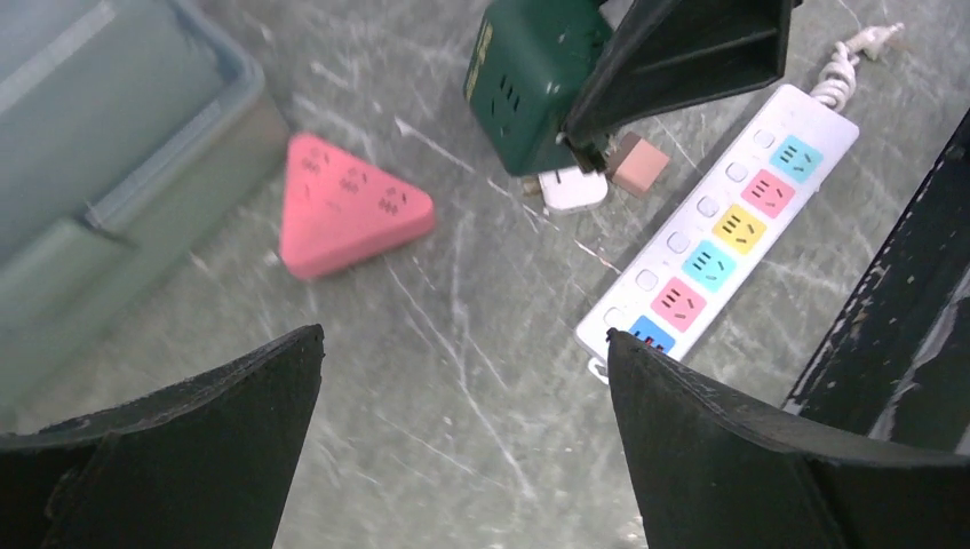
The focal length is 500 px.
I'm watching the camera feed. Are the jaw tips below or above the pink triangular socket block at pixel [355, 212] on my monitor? below
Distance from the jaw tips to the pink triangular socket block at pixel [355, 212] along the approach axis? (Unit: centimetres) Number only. 23.1
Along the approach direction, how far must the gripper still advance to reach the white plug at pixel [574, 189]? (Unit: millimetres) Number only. 260
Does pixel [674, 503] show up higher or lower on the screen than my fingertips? lower
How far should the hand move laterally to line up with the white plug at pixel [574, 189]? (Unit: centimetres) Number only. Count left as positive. -8.5
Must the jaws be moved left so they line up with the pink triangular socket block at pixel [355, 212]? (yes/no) yes
